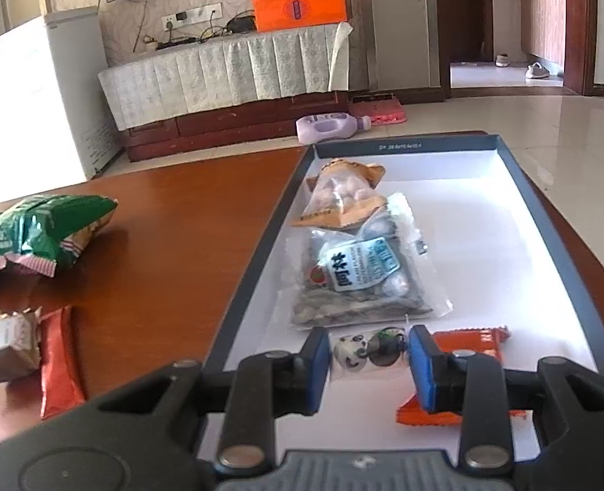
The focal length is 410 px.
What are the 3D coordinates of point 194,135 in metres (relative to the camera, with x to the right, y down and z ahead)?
(-0.548, -0.538, 1.992)

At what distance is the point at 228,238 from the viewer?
13.74 inches

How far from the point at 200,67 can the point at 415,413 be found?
6.290ft

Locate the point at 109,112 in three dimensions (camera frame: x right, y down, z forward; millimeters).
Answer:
(-1116, -729, 2109)

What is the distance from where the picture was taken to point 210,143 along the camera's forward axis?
6.603ft

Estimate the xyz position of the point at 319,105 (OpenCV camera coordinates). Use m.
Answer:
(0.069, -0.650, 1.868)

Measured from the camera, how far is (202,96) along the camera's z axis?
1862mm

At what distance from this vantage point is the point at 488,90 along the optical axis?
2303 millimetres

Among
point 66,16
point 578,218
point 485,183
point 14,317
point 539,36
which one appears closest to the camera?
point 14,317

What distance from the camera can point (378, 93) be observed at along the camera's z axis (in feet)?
7.124

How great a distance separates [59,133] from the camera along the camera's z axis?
1745mm

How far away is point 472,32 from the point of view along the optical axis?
3.096 meters

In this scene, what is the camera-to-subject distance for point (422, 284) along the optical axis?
232 mm

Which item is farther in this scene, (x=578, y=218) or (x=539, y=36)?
(x=539, y=36)

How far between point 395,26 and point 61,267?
2112 millimetres

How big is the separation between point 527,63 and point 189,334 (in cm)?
377.9

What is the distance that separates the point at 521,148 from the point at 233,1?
1.650 metres

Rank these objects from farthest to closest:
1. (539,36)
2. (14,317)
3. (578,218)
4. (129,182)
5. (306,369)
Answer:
(539,36) > (578,218) > (129,182) > (14,317) > (306,369)

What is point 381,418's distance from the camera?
0.179m

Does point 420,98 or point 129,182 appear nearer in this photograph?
point 129,182

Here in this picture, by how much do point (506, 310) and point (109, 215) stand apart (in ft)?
1.242

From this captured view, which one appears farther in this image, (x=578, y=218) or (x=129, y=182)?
(x=578, y=218)

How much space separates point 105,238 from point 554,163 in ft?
5.038
